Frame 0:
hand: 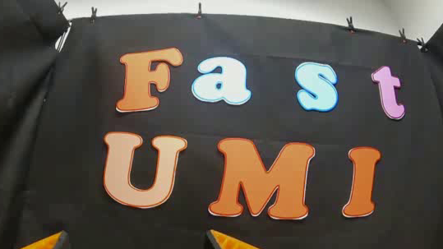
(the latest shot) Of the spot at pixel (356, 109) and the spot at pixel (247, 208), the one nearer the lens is the spot at pixel (247, 208).
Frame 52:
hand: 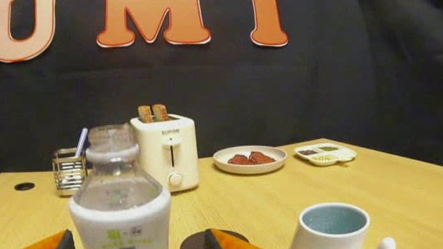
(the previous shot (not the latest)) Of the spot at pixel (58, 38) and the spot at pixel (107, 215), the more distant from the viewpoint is the spot at pixel (58, 38).
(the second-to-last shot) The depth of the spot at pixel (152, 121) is 94.5 centimeters.
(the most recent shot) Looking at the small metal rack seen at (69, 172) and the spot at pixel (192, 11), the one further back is the spot at pixel (192, 11).
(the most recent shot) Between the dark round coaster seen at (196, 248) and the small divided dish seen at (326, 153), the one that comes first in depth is the dark round coaster.
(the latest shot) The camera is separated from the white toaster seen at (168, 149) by 48.4 centimeters.
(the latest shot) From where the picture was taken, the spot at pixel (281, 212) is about 42.5 centimeters away.
